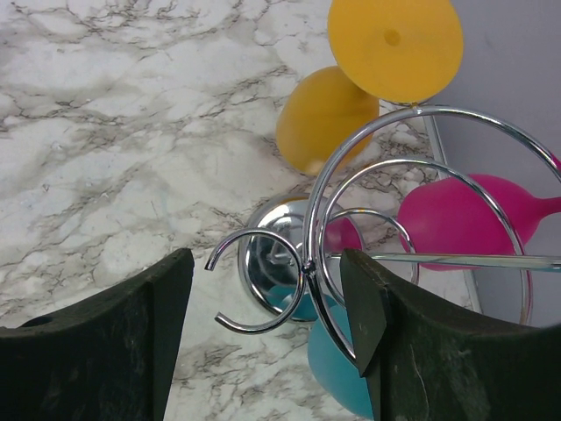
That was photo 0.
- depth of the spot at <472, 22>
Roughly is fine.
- 0.42 m
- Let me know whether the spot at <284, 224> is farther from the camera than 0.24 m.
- Yes
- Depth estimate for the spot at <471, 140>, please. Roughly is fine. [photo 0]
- 0.46 m
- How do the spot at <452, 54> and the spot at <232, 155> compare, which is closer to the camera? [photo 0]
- The spot at <452, 54>
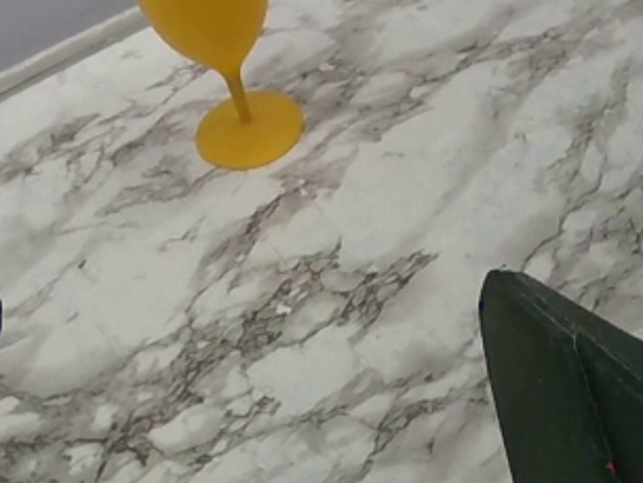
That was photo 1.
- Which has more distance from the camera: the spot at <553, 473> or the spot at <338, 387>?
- The spot at <338, 387>
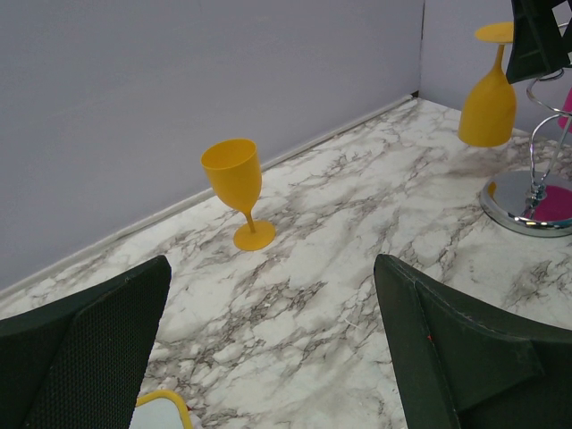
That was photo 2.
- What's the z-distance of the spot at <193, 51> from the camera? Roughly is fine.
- 0.60 m
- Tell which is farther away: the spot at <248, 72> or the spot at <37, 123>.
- The spot at <248, 72>
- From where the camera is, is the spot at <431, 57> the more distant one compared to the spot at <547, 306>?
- Yes
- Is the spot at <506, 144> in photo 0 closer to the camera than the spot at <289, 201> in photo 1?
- Yes
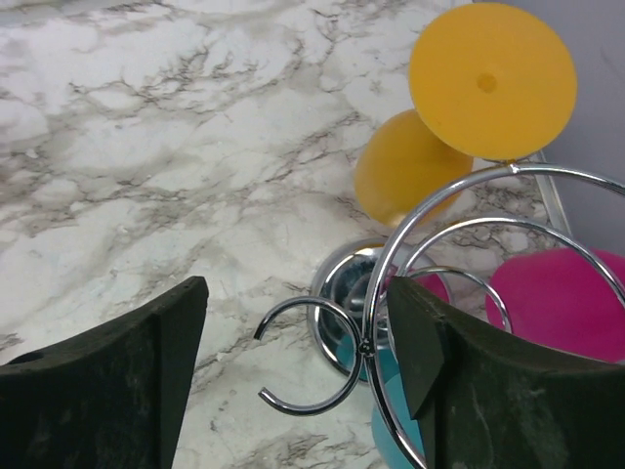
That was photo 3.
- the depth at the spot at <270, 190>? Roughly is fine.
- 0.40 m
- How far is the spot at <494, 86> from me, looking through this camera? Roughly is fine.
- 0.17 m
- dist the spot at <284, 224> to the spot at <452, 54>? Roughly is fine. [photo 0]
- 0.24 m
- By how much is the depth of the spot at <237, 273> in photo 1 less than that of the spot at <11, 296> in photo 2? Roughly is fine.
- 0.11 m
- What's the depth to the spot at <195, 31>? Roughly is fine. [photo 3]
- 0.42 m
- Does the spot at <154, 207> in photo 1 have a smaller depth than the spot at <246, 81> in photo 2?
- Yes
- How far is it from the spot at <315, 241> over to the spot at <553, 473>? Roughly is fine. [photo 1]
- 0.38 m
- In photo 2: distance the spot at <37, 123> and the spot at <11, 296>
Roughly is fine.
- 0.30 m
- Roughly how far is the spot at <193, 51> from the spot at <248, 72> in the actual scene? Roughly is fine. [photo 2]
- 0.11 m
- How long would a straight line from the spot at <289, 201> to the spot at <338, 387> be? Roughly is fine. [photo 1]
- 0.13 m
